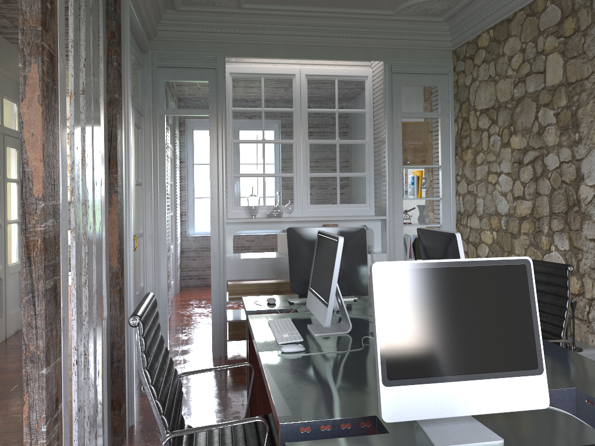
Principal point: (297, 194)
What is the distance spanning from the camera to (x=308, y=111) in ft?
16.6

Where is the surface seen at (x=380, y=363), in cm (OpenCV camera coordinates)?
(22, 45, 137)

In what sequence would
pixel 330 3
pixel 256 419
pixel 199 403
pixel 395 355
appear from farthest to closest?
1. pixel 330 3
2. pixel 199 403
3. pixel 256 419
4. pixel 395 355

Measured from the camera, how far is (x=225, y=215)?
15.0 ft

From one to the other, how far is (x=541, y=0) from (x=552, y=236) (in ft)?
5.38

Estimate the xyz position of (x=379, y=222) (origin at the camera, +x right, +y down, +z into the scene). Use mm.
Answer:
(793, 276, 4996)

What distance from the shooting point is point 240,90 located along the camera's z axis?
496 cm

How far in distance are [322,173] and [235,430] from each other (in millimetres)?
3214

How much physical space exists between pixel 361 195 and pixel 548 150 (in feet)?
6.43

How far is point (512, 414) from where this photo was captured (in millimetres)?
1550

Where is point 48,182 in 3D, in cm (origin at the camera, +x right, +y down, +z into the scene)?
(-81, -4, 167)

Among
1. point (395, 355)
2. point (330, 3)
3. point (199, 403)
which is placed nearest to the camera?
point (395, 355)

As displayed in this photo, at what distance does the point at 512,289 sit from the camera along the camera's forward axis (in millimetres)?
1465

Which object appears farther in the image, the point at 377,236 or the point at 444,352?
the point at 377,236

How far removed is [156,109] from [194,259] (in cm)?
418

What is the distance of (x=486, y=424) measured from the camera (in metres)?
1.49

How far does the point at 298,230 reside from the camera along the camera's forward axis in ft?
10.2

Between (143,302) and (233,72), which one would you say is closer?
(143,302)

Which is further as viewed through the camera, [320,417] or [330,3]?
[330,3]

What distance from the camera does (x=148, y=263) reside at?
4316mm

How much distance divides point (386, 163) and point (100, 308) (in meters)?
2.99

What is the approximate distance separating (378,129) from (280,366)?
132 inches

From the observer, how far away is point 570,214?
131 inches
